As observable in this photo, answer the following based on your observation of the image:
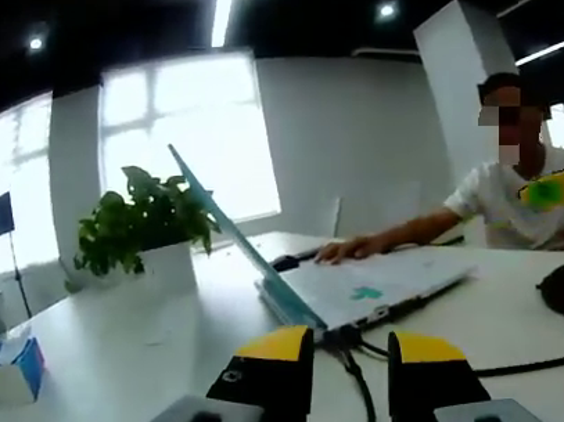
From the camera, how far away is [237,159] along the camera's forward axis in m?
2.82

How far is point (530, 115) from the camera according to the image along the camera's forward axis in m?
0.51

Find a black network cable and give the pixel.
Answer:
(369,414)

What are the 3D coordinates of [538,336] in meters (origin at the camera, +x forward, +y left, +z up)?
(0.163, -0.211, -0.116)

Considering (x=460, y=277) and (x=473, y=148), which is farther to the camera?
(x=473, y=148)

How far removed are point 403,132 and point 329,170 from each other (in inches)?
41.52

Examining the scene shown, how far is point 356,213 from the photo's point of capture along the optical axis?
9.773 ft

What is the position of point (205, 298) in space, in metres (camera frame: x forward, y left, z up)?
(0.655, 0.185, -0.201)

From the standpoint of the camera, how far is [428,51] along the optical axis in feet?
7.29

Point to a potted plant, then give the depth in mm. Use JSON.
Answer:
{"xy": [148, 220], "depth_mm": 738}

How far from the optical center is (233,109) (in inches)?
111.14

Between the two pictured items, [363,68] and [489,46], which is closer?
[489,46]

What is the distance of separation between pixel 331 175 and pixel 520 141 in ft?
7.96

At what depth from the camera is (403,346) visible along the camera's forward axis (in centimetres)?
8.6

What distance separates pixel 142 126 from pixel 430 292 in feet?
9.73

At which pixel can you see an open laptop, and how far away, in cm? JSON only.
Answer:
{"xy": [355, 285], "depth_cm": 42.5}

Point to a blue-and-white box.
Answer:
(9, 368)

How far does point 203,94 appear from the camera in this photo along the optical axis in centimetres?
276.4

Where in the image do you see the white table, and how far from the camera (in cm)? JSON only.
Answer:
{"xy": [148, 334], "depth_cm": 45.3}

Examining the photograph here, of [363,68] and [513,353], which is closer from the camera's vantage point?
[513,353]

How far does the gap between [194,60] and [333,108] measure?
1.62 meters

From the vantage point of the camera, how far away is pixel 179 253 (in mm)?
754
